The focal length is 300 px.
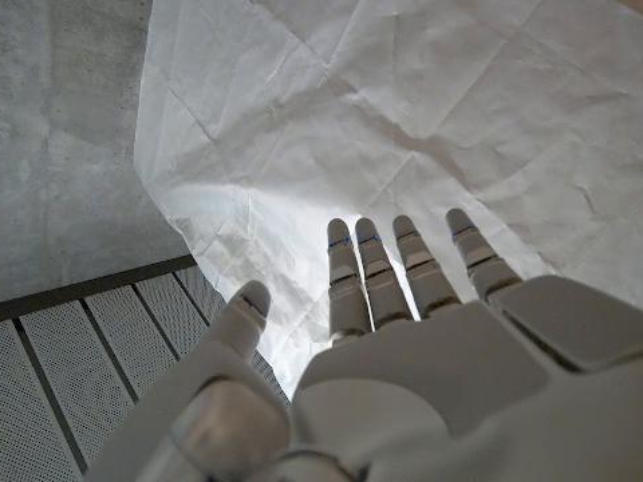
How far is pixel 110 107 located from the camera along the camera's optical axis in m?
1.025

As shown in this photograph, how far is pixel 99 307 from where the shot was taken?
4.534 ft

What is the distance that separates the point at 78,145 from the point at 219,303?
2.880 feet

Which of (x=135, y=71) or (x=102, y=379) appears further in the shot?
(x=102, y=379)

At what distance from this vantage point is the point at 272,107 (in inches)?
25.07

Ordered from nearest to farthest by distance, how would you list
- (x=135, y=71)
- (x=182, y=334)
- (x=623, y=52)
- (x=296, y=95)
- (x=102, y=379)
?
(x=623, y=52), (x=296, y=95), (x=135, y=71), (x=102, y=379), (x=182, y=334)

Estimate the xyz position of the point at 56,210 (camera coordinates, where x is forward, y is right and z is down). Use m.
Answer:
(1.136, -0.934, -0.096)

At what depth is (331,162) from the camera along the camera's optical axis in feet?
1.679

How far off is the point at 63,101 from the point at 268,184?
30.30 inches

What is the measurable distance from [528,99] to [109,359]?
153.9 centimetres

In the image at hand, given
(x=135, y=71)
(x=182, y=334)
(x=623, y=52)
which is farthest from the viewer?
(x=182, y=334)

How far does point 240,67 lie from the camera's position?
698 mm

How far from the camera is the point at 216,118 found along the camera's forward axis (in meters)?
0.779

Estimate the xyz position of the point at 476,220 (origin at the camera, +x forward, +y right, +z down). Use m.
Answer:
(0.383, 0.207, -0.025)

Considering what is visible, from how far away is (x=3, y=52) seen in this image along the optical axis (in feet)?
2.620

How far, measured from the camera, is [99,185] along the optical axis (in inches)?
46.40

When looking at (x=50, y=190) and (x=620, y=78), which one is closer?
(x=620, y=78)

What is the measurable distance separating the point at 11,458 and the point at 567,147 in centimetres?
153.5

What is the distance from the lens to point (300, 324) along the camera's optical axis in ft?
2.126

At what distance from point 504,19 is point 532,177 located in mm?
199

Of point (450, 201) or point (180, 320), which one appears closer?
point (450, 201)

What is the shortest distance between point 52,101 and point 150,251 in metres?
0.783

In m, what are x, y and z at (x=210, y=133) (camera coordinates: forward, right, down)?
(0.798, -0.281, -0.254)
